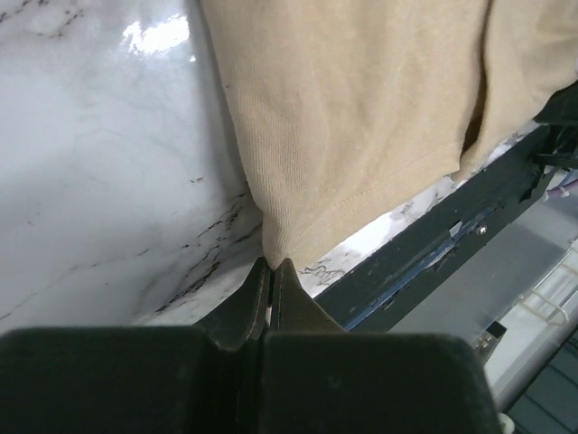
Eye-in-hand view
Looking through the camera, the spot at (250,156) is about 0.11 meters away.
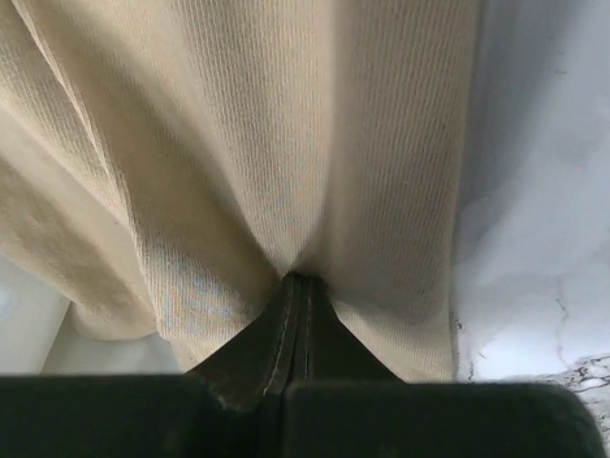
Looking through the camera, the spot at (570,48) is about 0.07 meters away.
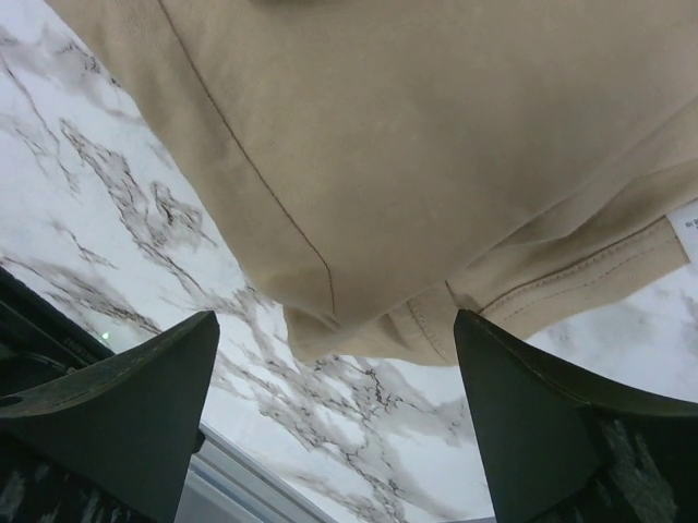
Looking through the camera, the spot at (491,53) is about 0.12 meters away.
